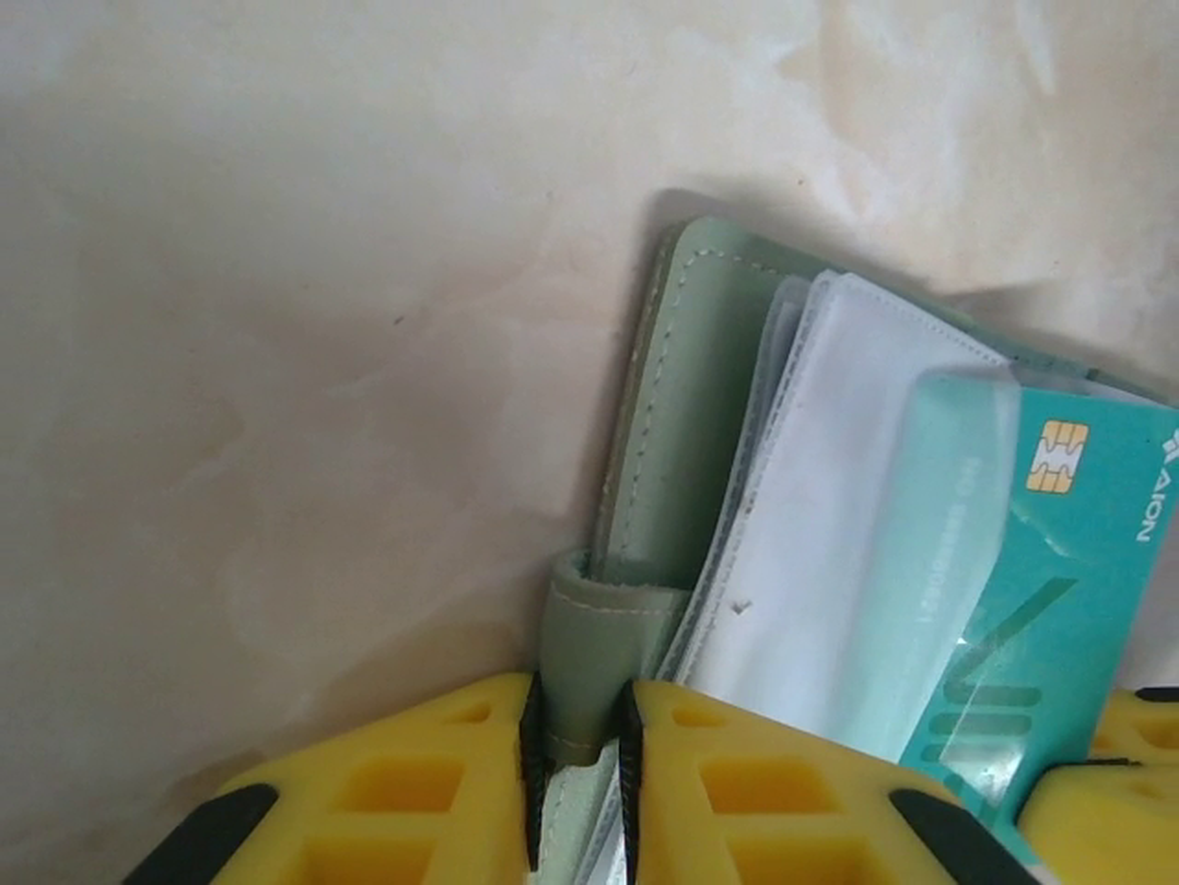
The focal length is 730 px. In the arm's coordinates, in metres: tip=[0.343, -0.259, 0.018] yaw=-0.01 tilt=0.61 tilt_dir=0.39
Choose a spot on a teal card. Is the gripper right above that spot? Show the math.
Teal card: pixel (1106, 572)
Where the gripper would land: (583, 713)
Gap right in the picture ≈ 0.085 m
Gap up in the picture ≈ 0.009 m
Picture right, in the arm's axes = (cos(yaw), sin(yaw)) = (cos(-0.01), sin(-0.01)) = (1.000, -0.010)
Picture up, in the arm's axes = (-sin(yaw), cos(yaw)) = (0.010, 1.000)
Move = gap right × picture right + gap up × picture up = 0.085 × (1.000, -0.010) + 0.009 × (0.010, 1.000) = (0.085, 0.008) m
New position = tip + move = (0.343, -0.259) + (0.085, 0.008) = (0.428, -0.251) m
Length of the move = √(0.085² + 0.008²) = 0.085 m
Lined up (within 0.02 m)? 0.085 ≥ 0.02, so no
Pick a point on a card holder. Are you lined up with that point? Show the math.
Card holder: pixel (673, 424)
Where the gripper would land: (583, 713)
Gap right in the picture ≈ 0.012 m
Gap up in the picture ≈ 0.037 m
Picture right, in the arm's axes = (cos(yaw), sin(yaw)) = (cos(-0.01), sin(-0.01)) = (1.000, -0.010)
Picture up, in the arm's axes = (-sin(yaw), cos(yaw)) = (0.010, 1.000)
Move = gap right × picture right + gap up × picture up = 0.012 × (1.000, -0.010) + 0.037 × (0.010, 1.000) = (0.012, 0.037) m
New position = tip + move = (0.343, -0.259) + (0.012, 0.037) = (0.355, -0.222) m
Length of the move = √(0.012² + 0.037²) = 0.039 m
Lined up (within 0.02 m)? 0.039 ≥ 0.02, so no
